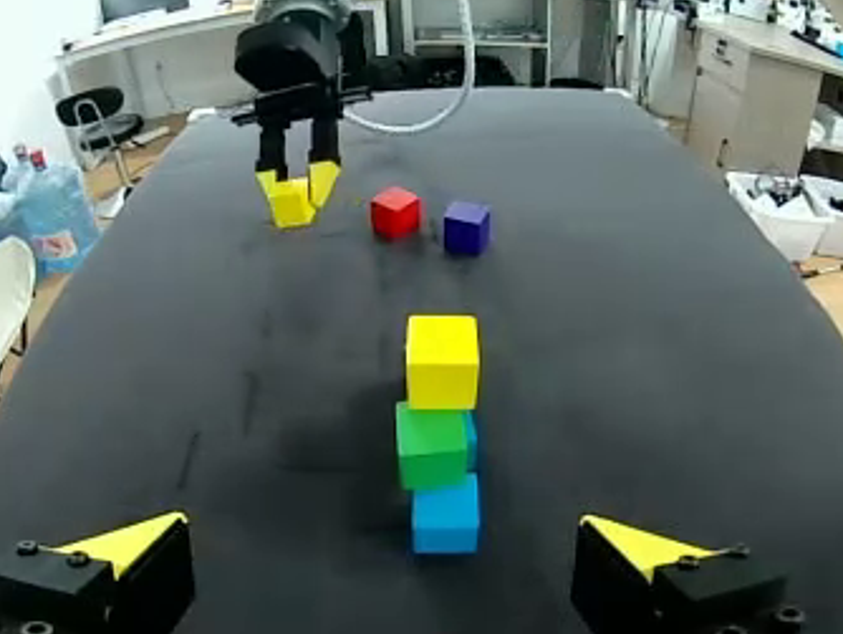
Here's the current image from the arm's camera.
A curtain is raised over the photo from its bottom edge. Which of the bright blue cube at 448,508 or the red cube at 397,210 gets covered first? the bright blue cube
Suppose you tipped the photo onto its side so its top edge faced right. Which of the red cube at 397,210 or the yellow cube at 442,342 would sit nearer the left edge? the yellow cube
